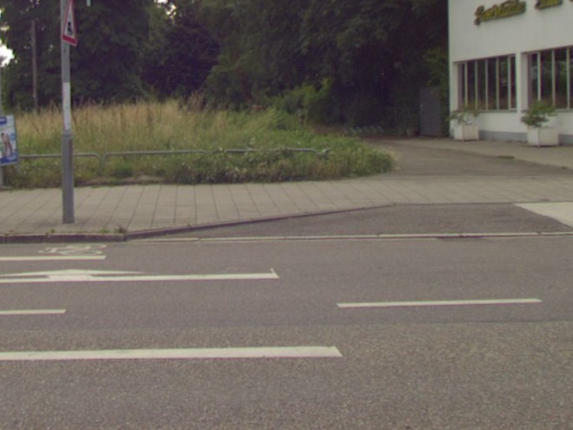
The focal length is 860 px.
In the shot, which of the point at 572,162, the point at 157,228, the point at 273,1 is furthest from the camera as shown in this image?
the point at 273,1

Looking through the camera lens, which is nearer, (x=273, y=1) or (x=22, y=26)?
(x=273, y=1)

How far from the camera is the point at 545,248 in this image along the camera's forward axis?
32.3ft

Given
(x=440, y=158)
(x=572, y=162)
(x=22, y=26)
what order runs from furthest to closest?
1. (x=22, y=26)
2. (x=440, y=158)
3. (x=572, y=162)

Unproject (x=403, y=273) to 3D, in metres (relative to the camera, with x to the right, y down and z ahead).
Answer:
(1.01, 0.49, 8.15)

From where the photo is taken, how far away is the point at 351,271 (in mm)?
8132

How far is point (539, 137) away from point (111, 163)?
1123 centimetres

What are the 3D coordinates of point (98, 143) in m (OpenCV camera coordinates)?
(-3.92, -1.43, 17.70)

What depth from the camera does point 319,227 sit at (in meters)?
11.8

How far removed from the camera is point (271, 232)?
37.2 ft

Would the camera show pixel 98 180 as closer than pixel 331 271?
No

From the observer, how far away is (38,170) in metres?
15.8

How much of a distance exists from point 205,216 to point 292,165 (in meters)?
3.97

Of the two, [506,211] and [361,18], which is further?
[361,18]

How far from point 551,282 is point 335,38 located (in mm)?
24299

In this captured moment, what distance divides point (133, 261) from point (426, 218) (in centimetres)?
475

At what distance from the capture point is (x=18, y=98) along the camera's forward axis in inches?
2337

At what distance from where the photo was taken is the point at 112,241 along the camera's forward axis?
10.6 m

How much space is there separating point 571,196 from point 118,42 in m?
50.4

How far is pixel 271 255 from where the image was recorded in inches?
382

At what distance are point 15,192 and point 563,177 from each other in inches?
387

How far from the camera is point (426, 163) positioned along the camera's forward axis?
19.9 metres

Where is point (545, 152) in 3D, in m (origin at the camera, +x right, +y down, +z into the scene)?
(6.02, -1.52, 22.03)
